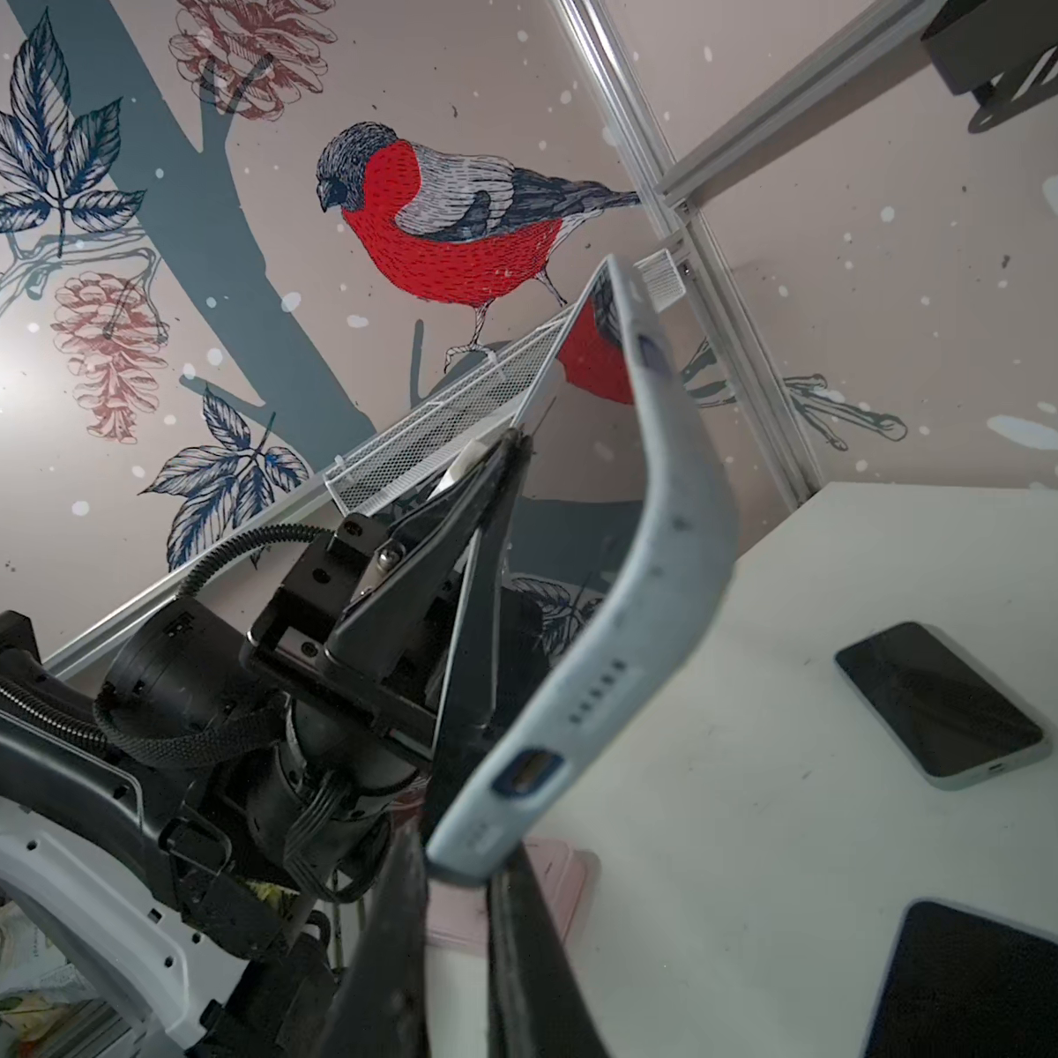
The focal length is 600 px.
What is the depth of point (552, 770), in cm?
7.4
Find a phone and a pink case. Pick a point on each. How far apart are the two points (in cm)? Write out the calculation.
Phone: at (957, 725), depth ≈ 40.9 cm
Pink case: at (458, 927), depth ≈ 49.3 cm
Offset in the image plane ≈ 39.0 cm
Depth offset = 49.3 - 40.9 = 8.4 cm
Straight-line distance = √(offset in the image plane² + depth offset²) = √(39.0² + 8.4²) = 39.9 cm
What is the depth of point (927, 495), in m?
0.648
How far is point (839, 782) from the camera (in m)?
0.437
